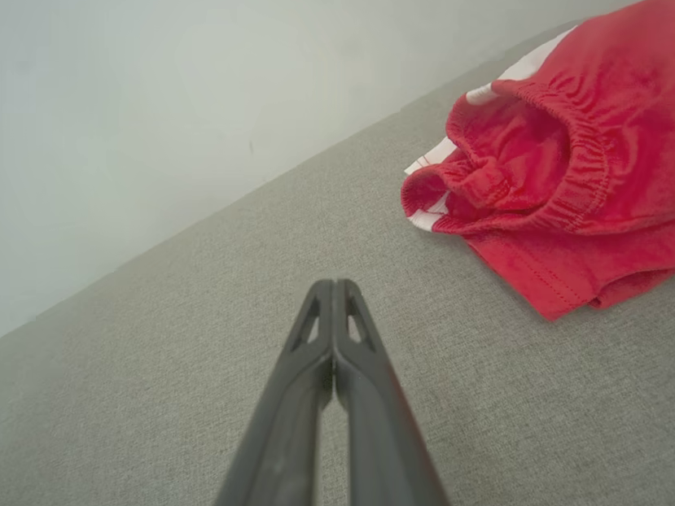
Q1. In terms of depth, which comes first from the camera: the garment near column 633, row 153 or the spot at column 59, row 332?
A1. The garment near column 633, row 153

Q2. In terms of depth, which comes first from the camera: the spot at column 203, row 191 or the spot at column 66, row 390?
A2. The spot at column 66, row 390

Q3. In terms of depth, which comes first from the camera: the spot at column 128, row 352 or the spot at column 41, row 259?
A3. The spot at column 128, row 352

